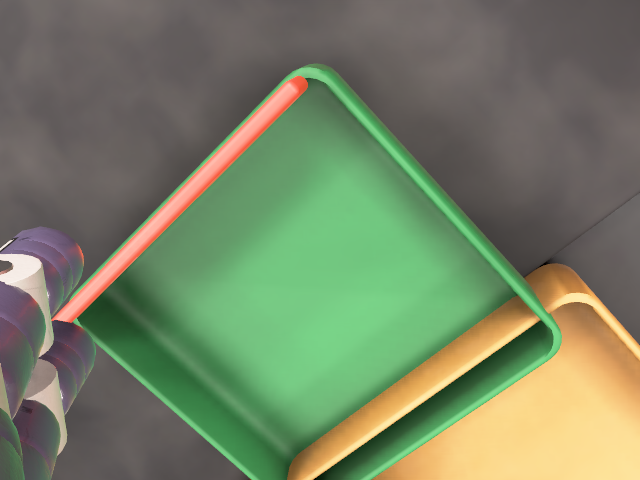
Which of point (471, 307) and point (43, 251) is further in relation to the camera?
point (471, 307)

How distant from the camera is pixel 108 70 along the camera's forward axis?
0.208m

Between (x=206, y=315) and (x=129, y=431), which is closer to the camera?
(x=206, y=315)

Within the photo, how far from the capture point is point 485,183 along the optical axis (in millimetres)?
209

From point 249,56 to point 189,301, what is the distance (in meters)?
0.098

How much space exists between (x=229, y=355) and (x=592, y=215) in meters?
0.151

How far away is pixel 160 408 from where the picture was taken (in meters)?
0.258

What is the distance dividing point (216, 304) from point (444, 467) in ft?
0.415

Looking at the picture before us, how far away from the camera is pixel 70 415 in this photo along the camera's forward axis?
0.264 m

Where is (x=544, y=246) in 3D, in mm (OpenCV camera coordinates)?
(84, 2, 215)

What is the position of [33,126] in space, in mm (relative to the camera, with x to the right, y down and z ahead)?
(-109, -43, 218)

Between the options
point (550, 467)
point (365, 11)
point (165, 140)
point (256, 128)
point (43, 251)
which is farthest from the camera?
point (550, 467)

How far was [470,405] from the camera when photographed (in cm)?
20.7

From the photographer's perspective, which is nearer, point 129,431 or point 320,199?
point 320,199

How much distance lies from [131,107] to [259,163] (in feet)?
0.172

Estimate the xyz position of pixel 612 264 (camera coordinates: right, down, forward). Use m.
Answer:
(0.113, 0.009, 0.221)

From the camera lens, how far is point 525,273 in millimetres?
219

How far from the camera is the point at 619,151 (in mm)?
201

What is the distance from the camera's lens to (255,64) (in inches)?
7.98

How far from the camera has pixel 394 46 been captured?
196mm

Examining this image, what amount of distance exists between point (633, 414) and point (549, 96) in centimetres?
13.9

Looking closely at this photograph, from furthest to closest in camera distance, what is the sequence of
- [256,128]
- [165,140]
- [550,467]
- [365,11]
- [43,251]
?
[550,467] → [165,140] → [365,11] → [256,128] → [43,251]

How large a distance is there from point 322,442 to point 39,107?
0.572 feet
